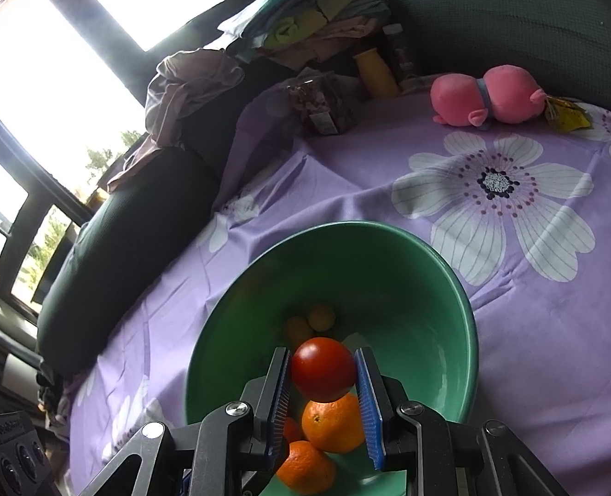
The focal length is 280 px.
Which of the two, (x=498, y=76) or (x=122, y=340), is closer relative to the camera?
(x=498, y=76)

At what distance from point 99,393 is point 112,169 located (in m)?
1.055

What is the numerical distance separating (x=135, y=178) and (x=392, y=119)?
546 mm

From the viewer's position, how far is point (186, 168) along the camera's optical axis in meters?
0.557

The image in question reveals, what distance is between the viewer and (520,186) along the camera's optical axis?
0.234 m

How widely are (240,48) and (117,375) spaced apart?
696mm

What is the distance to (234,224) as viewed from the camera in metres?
0.434

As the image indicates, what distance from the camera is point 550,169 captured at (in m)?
0.226

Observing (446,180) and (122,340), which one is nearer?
(446,180)

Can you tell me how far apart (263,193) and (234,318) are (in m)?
0.260

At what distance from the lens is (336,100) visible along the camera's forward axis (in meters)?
0.465

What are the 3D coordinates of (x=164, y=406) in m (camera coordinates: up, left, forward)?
(-0.180, 0.172, 0.268)

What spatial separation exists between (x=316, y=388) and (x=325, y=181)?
0.318 m

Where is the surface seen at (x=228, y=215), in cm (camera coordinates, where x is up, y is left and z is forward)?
(5.8, 13.5, 48.7)

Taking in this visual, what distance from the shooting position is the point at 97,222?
1.818ft

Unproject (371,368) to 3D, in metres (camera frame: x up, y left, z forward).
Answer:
(-0.043, -0.024, 0.094)

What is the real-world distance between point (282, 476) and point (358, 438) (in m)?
0.056

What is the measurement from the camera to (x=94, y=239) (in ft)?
1.750

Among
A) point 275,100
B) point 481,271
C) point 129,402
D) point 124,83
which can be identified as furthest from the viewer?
point 124,83

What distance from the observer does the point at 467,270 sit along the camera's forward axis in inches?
8.17

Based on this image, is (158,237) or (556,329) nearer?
(556,329)

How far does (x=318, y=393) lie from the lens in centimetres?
10.1

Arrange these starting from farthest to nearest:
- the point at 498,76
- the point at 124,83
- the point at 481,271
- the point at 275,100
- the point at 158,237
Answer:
the point at 124,83 → the point at 158,237 → the point at 275,100 → the point at 498,76 → the point at 481,271
